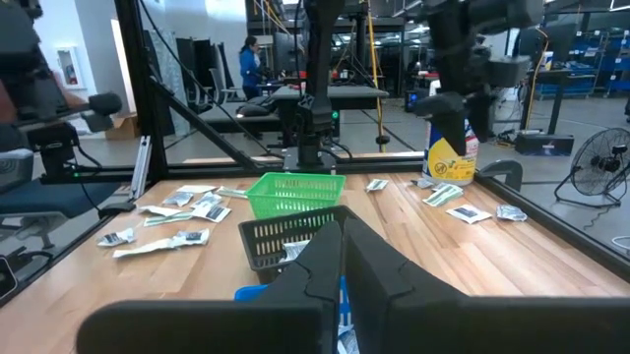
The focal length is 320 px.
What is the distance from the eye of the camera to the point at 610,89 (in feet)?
12.941

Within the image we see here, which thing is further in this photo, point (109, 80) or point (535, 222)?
point (109, 80)

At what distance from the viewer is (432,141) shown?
0.677 metres

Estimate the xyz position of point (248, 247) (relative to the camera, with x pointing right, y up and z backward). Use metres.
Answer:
(-0.082, -0.086, -0.398)

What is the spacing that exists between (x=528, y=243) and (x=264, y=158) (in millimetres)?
596

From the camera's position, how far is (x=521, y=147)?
2974mm

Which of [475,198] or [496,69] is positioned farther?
[475,198]

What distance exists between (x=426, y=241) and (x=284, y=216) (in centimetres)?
21.4

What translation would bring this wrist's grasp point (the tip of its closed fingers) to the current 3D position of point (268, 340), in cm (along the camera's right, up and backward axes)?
(-1.6, 0.0, 7.4)

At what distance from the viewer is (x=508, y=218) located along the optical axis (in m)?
0.526

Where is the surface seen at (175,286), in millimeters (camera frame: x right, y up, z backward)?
(-168, -132, -386)

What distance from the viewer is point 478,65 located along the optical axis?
43.6 centimetres

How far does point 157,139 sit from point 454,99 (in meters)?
0.639

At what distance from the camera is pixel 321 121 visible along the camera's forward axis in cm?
72.0

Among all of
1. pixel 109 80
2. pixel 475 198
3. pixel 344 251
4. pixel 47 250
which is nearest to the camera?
pixel 344 251

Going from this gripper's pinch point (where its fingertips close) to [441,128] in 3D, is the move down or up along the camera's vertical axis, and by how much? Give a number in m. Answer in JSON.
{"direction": "up", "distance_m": 0.091}

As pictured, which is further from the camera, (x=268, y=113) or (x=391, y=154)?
(x=268, y=113)

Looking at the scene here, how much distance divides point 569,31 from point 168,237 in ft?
11.743

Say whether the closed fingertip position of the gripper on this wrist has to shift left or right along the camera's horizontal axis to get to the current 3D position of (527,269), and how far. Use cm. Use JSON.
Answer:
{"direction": "right", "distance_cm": 25.9}

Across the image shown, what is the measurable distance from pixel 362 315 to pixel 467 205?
576mm

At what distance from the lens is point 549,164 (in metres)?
2.742

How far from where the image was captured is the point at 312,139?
74.4 cm

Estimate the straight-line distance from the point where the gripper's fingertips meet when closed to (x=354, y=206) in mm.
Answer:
493

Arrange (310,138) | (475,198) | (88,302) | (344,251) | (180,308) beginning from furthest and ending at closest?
(310,138)
(475,198)
(88,302)
(344,251)
(180,308)

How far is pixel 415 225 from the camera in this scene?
0.519 meters

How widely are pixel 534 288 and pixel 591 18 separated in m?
4.914

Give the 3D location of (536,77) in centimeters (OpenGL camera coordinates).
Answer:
(208.0, 94.3, -294.1)
